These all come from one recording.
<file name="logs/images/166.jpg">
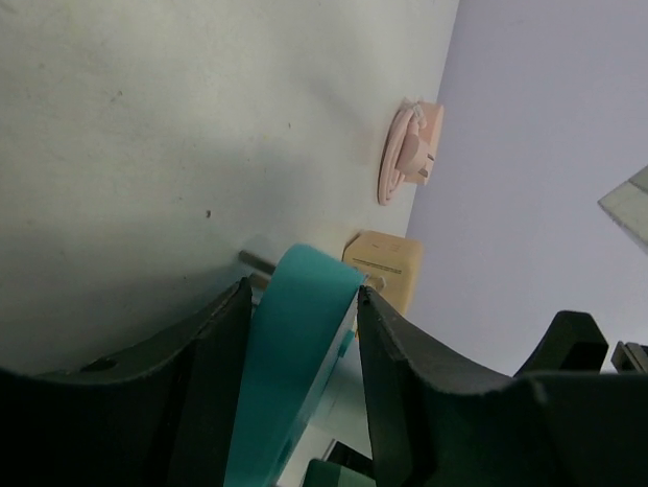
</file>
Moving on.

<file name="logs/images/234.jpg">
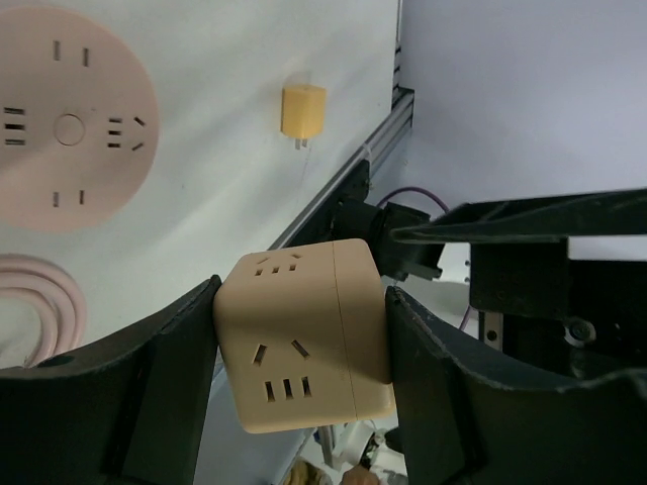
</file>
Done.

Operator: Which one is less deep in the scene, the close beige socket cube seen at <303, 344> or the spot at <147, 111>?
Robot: the close beige socket cube seen at <303, 344>
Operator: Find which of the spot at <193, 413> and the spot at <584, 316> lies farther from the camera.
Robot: the spot at <584, 316>
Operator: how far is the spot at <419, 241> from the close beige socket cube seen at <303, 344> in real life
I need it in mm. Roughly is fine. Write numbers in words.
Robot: seventy-two millimetres
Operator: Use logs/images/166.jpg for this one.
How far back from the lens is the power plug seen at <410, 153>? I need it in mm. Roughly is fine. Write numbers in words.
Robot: three hundred seventy-four millimetres
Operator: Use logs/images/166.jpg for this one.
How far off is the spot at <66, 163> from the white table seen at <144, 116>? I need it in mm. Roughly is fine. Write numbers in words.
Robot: twenty-four millimetres
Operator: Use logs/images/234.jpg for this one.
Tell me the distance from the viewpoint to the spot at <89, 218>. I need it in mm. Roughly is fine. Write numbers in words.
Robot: two hundred five millimetres
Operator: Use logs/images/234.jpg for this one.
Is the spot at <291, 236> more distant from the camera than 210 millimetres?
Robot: yes
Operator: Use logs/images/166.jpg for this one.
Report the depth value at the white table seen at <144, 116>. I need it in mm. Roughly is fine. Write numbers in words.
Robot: one hundred one millimetres
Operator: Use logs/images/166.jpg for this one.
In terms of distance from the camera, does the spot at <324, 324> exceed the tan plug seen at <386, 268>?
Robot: no
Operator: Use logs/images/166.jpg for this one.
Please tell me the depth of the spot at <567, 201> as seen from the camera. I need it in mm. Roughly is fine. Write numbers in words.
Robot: six hundred ninety-six millimetres
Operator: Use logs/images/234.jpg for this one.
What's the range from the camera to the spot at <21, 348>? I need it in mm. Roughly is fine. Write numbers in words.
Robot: two hundred twenty-six millimetres
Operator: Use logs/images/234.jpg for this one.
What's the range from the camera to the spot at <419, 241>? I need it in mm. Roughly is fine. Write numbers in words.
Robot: one hundred seventy millimetres
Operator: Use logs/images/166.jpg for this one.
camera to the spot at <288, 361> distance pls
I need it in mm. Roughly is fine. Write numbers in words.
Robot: one hundred thirty-three millimetres
